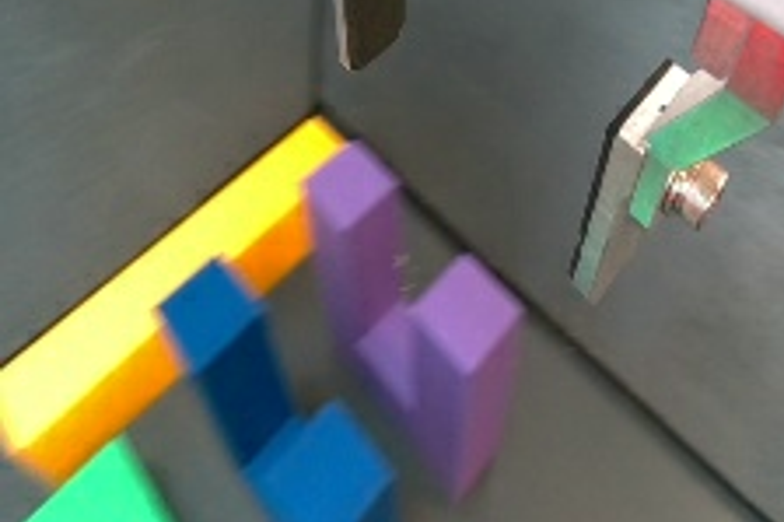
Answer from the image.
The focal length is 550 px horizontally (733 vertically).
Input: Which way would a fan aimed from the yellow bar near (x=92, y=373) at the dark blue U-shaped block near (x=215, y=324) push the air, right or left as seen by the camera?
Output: right
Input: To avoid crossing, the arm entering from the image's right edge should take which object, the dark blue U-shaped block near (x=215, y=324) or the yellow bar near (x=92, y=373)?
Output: the dark blue U-shaped block
